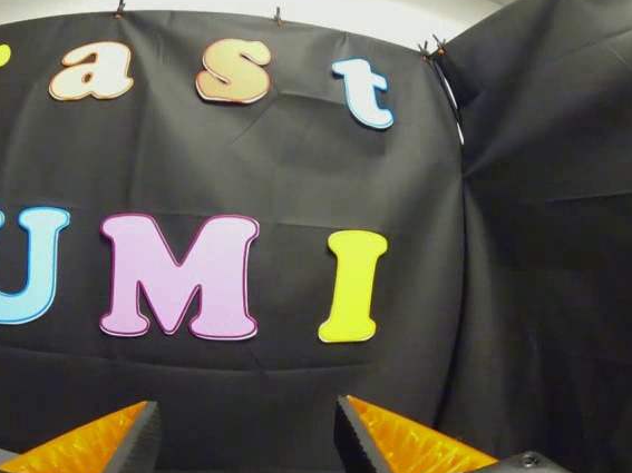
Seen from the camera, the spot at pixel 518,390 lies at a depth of 73.2 centimetres.
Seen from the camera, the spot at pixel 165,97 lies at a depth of 81.7 centimetres.
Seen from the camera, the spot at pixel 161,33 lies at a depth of 84.8 centimetres.
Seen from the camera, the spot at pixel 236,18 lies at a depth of 93.5 centimetres.
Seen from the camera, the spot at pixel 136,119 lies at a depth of 78.5 centimetres.
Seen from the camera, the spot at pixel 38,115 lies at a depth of 68.8 centimetres.
